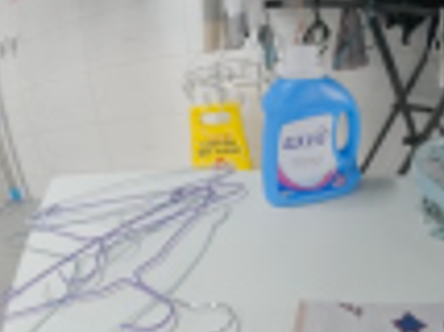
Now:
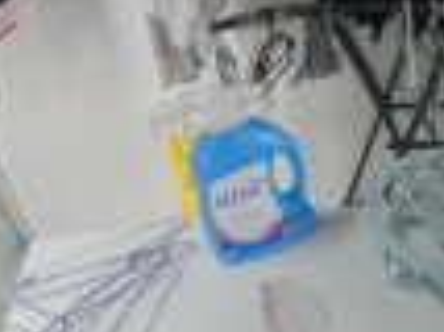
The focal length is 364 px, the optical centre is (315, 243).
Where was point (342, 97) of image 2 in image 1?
[363, 90]
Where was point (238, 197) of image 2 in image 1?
[304, 142]
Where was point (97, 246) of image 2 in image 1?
[134, 183]
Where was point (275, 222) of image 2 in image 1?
[330, 172]
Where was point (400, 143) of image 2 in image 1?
[415, 138]
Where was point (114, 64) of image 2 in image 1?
[143, 28]
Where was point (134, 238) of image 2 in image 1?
[174, 178]
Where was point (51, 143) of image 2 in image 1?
[65, 98]
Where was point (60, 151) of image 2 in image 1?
[72, 107]
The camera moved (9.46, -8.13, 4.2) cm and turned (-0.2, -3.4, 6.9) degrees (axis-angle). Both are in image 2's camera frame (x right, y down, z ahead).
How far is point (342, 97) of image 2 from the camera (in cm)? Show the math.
Match in image 1: (363, 90)
Lens distortion: too large to triangulate
Depth by eye ≈ 152.5 cm
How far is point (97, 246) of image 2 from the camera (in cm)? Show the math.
Match in image 1: (134, 183)
Lens distortion: too large to triangulate
Depth by eye ≈ 59.1 cm
